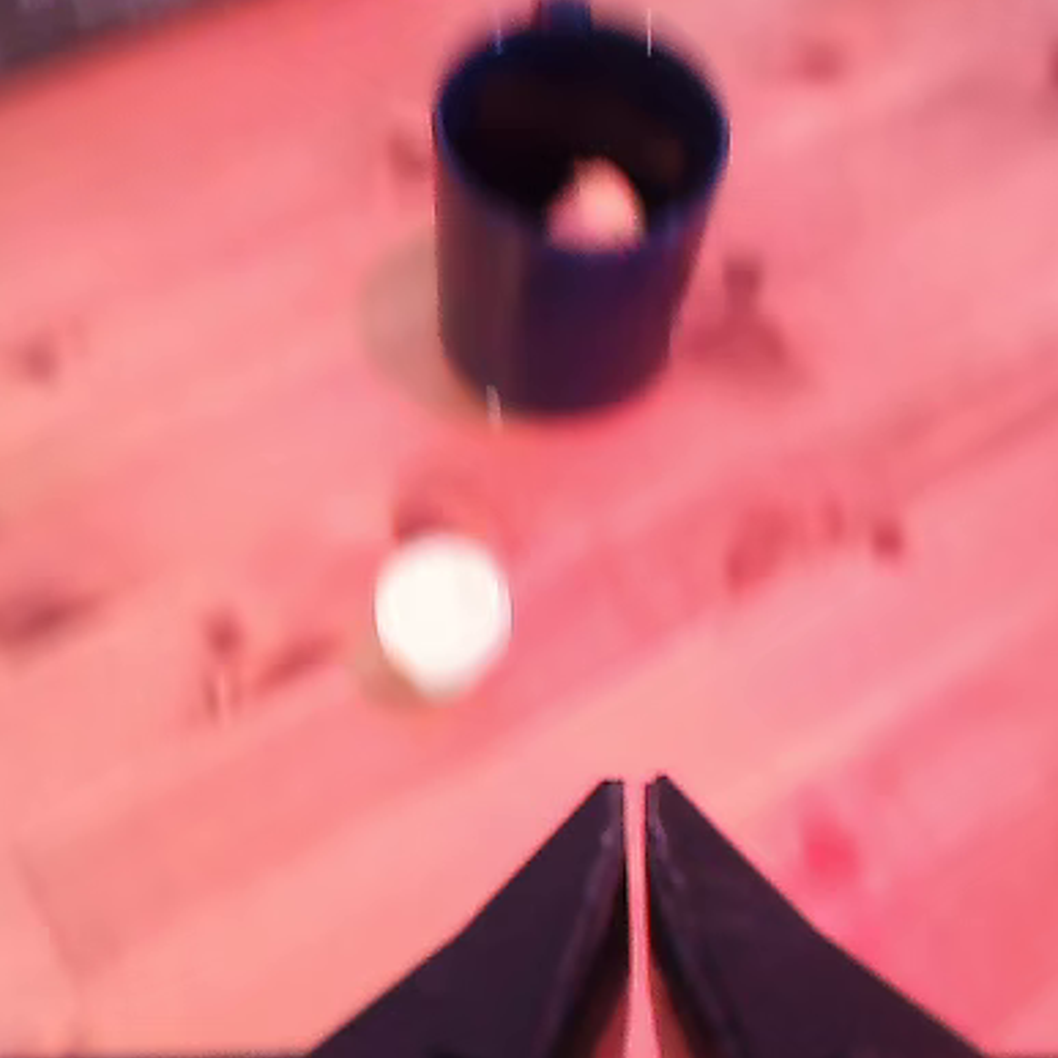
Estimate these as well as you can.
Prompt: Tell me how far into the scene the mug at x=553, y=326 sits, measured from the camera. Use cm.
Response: From where the picture was taken, the mug at x=553, y=326 is about 36.4 centimetres away.

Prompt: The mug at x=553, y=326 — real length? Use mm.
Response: Tip to tip, the mug at x=553, y=326 measures about 120 millimetres.

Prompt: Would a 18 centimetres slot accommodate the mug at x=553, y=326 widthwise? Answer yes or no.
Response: yes

